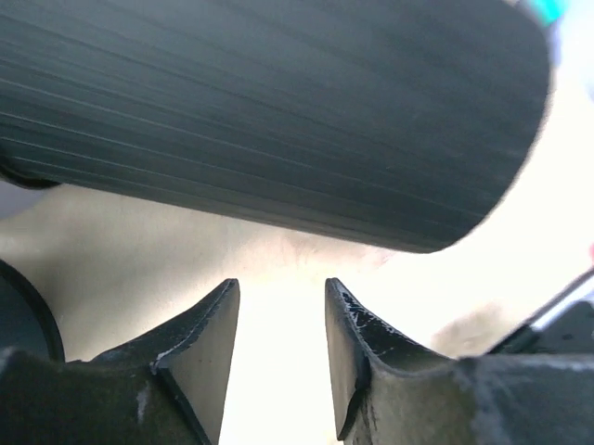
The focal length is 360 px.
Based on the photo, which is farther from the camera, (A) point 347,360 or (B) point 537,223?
(B) point 537,223

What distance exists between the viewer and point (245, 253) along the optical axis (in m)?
0.332

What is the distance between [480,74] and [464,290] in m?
0.251

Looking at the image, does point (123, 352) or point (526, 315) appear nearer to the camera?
point (123, 352)

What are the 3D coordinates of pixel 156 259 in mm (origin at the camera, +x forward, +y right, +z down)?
(318, -128, 30)

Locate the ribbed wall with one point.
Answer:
[278, 112]

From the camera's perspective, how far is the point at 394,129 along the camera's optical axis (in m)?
0.177

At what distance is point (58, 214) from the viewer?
0.309 meters

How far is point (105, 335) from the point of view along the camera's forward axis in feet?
0.993

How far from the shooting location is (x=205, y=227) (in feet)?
1.080

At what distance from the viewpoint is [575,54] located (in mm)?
446

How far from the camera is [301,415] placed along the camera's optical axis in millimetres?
321

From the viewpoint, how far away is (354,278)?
1.138 feet

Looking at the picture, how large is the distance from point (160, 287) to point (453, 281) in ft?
0.925

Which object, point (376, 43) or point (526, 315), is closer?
point (376, 43)

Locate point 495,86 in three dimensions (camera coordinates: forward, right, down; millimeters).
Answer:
(176, 95, -69)

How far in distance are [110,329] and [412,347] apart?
0.300 m

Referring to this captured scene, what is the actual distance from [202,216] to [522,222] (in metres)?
0.334
